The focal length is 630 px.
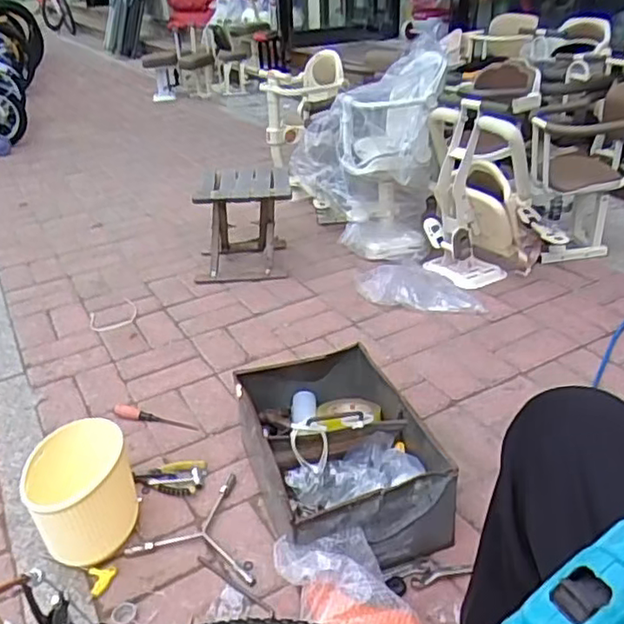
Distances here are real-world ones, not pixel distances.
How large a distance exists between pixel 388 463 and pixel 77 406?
71.8 cm

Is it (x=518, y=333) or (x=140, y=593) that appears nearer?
(x=140, y=593)

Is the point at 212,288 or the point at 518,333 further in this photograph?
the point at 212,288

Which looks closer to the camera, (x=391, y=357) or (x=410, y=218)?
(x=391, y=357)

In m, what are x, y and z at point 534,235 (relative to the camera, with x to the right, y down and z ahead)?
(0.632, -0.216, 1.781)

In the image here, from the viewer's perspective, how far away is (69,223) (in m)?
2.28

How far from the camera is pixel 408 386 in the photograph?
1.39 m

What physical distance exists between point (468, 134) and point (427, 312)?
555mm

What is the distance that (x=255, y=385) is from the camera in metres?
1.24

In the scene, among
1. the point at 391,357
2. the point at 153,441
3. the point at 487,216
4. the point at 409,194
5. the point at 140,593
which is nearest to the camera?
the point at 140,593

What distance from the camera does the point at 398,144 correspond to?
5.659ft

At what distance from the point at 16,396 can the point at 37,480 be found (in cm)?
50.7

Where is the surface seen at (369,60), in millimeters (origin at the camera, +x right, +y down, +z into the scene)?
(216, -942, 2353)

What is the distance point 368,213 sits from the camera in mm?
1871

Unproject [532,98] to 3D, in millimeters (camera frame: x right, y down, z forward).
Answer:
(579, -560, 1650)

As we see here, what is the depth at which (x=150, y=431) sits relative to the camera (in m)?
1.32

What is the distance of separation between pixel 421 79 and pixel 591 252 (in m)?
0.69

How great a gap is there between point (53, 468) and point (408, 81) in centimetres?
133.0

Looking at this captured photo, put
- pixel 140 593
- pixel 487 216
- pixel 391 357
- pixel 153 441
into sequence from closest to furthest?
pixel 140 593, pixel 153 441, pixel 391 357, pixel 487 216

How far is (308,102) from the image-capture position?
2.22 meters

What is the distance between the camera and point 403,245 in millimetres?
1898

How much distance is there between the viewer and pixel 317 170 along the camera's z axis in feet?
6.44

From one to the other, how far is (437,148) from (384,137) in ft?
0.49
